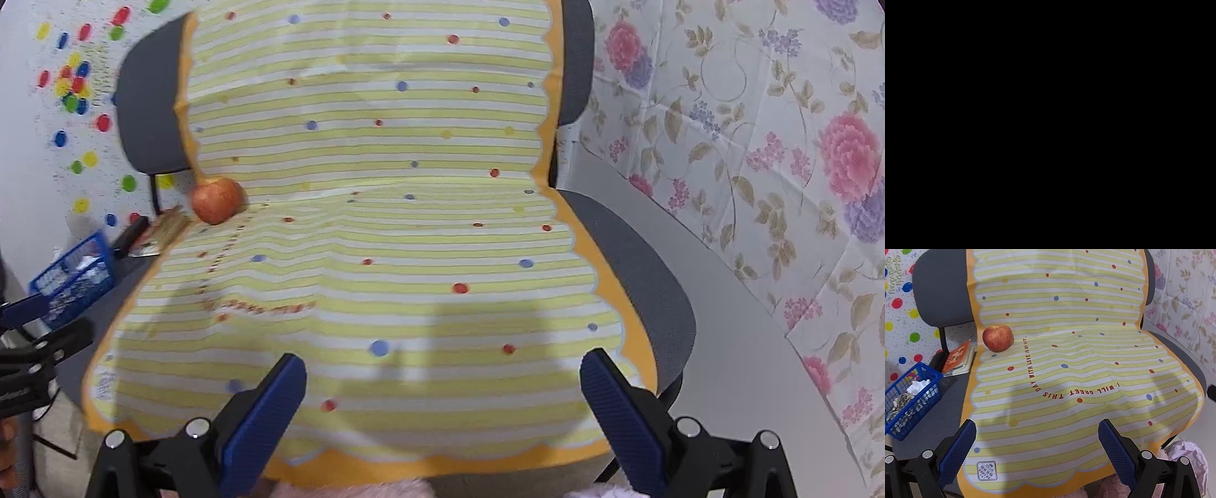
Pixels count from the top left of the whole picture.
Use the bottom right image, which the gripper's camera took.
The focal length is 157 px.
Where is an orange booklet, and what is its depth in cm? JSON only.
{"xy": [958, 357], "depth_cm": 35.7}
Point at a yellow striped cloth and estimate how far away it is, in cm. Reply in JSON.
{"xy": [1060, 357], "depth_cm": 34.2}
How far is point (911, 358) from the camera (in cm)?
52.1
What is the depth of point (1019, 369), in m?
0.336
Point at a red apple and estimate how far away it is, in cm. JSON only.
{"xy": [998, 338], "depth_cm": 36.8}
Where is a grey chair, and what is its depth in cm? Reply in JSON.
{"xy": [940, 288], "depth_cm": 32.1}
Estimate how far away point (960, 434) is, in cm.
8.4
